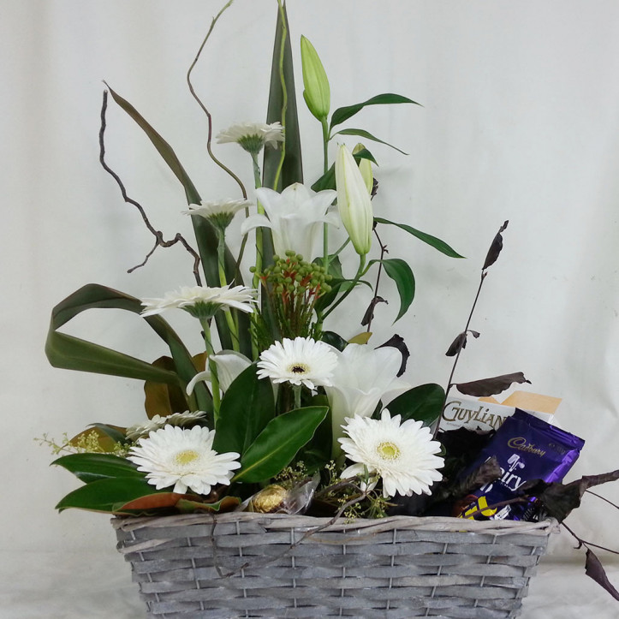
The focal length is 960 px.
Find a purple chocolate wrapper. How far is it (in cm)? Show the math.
Location: (521, 463)
Edges: (461, 516), (559, 429)
Apparent span = √((559 − 461)² + (516 − 429)²) = 131 px
Actual span ≈ 12.0 cm
Distance = focal length × actual span ÷ apparent span = 960 × 12.0 ÷ 131 = 87.9 cm
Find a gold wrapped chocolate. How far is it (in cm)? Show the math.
Location: (269, 499)
Edges: (252, 509), (285, 489)
Apparent span = √((285 − 252)² + (509 − 489)²) = 39 px
Actual span ≈ 3.3 cm
Distance = focal length × actual span ÷ apparent span = 960 × 3.3 ÷ 39 = 81.2 cm
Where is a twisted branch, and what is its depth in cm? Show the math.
Location: (139, 208)
Edges: (104, 92), (199, 285)
Apparent span = √((199 − 104)² + (285 − 92)²) = 215 px
Actual span ≈ 21.5 cm
Distance = focal length × actual span ÷ apparent span = 960 × 21.5 ÷ 215 = 96.0 cm
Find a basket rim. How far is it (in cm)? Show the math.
Location: (344, 521)
Edges: (111, 521), (556, 528)
Apparent span = √((556 − 111)² + (528 − 521)²) = 445 px
Actual span ≈ 37.0 cm
Distance = focal length × actual span ÷ apparent span = 960 × 37.0 ÷ 445 = 79.8 cm
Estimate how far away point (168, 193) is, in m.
1.144
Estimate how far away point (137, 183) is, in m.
1.140
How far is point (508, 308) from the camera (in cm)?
113.1
